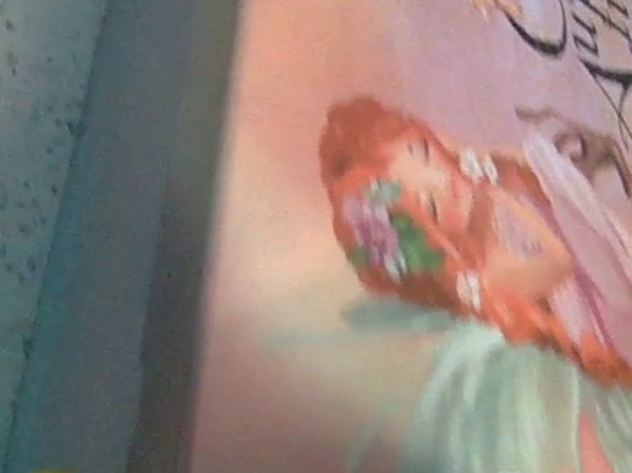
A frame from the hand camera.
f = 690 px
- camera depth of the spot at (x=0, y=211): 0.152 m
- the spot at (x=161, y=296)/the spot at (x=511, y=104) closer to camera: The spot at (x=161, y=296)
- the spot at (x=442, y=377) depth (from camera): 0.103 m
